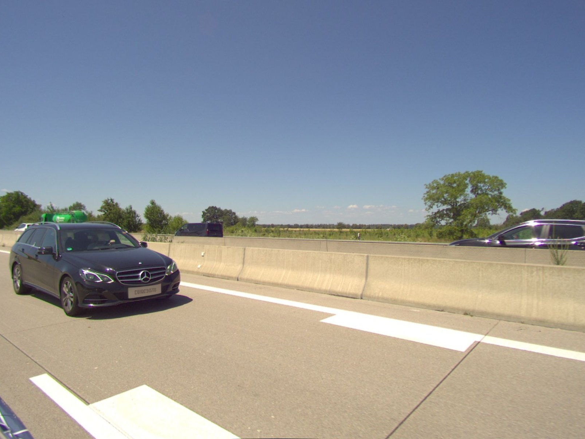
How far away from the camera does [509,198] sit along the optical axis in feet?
177

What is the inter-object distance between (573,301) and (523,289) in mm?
589

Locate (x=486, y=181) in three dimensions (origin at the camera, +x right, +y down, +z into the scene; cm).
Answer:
(2832, -542, 5430)

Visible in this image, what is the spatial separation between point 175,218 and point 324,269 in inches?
1966

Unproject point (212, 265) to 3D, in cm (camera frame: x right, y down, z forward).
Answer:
(-220, 122, 998)

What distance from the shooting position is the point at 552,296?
17.4ft

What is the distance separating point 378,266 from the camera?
7.04m

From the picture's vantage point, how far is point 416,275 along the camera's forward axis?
6.53m

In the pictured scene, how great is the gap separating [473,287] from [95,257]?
8.13 metres

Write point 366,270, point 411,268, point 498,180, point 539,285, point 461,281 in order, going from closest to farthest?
point 539,285
point 461,281
point 411,268
point 366,270
point 498,180

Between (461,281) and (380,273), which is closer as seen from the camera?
(461,281)

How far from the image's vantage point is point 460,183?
5472 centimetres

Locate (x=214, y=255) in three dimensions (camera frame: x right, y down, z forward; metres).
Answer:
(-2.19, 0.97, 10.07)

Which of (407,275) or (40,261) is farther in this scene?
(40,261)

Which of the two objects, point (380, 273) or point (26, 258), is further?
point (26, 258)

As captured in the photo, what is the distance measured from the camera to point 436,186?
187 feet

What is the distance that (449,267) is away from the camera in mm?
6201

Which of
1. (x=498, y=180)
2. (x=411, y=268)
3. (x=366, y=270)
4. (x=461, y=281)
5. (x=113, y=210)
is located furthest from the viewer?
(x=113, y=210)

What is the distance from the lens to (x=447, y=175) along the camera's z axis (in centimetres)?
5735

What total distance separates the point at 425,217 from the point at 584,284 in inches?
2336

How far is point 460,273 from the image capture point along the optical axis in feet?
19.9

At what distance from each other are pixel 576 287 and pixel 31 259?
32.4ft

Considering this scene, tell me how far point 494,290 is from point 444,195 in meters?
53.7
